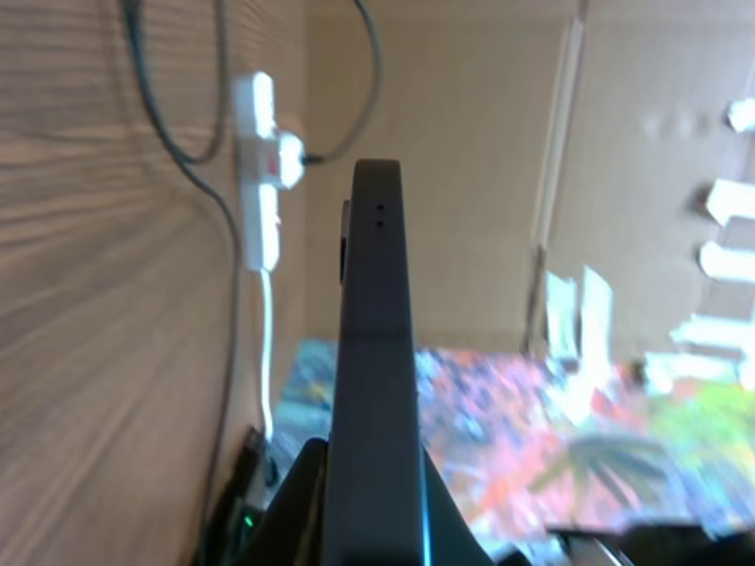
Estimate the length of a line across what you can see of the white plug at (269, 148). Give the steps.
Physical size ≈ 20.6 cm
Endpoints: (266, 74), (276, 264)
Size in pixels = √((276 - 266)² + (264 - 74)²) = 190 px
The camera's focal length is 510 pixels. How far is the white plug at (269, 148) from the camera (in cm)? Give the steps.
Distance from the camera = focal length × physical size / size in pixels = 510 × 20.6 / 190 = 55.3 cm
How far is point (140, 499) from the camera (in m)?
0.348
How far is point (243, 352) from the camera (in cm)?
58.8
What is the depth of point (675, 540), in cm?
28.7
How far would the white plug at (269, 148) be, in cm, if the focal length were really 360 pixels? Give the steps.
Distance from the camera = focal length × physical size / size in pixels = 360 × 20.6 / 190 = 39.0 cm
